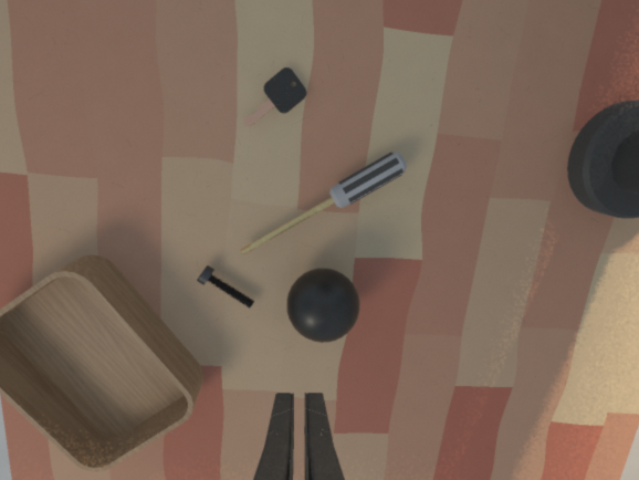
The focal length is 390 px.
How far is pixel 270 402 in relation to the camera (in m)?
0.356

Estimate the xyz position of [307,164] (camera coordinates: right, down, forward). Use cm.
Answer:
(-0.9, -5.9, 30.2)

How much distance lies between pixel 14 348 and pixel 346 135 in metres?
0.323

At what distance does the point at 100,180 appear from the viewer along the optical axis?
29.4cm

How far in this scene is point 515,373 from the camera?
1.200 ft

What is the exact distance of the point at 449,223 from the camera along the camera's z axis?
32.3cm

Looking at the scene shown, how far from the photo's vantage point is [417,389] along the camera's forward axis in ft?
1.191

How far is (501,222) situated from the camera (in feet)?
1.070

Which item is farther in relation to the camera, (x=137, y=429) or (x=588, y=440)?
(x=588, y=440)

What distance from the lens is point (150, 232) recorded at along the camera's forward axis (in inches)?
12.10

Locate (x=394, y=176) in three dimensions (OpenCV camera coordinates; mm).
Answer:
(55, -48, 292)

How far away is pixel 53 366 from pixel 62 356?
1.3 centimetres

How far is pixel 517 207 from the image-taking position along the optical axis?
324mm

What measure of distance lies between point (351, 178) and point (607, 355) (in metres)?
0.295

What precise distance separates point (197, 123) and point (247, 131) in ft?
0.122

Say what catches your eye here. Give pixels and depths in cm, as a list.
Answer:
- tray (87, 364): 33.0 cm
- key (280, 95): 28.4 cm
- screwdriver (346, 191): 29.1 cm
- bolt (223, 287): 31.3 cm
- ball (323, 305): 27.5 cm

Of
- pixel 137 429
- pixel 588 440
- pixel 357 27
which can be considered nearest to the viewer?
pixel 357 27

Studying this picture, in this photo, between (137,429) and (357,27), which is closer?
(357,27)
